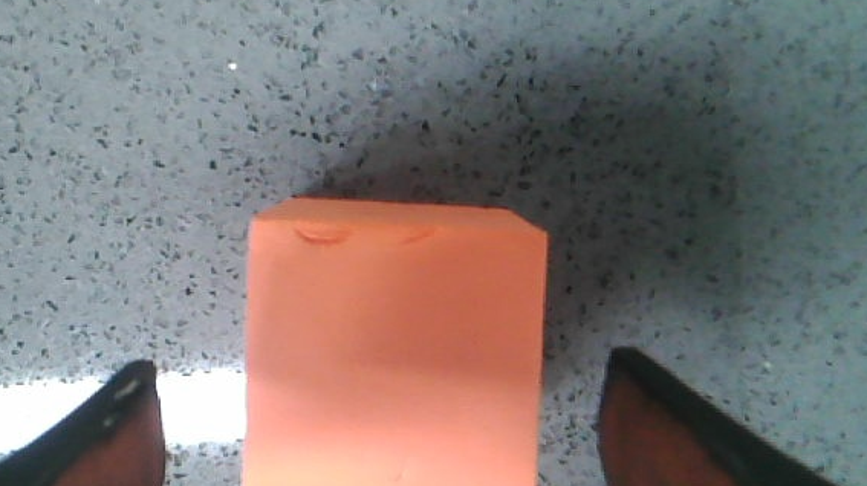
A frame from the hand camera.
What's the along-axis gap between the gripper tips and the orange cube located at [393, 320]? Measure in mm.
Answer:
36
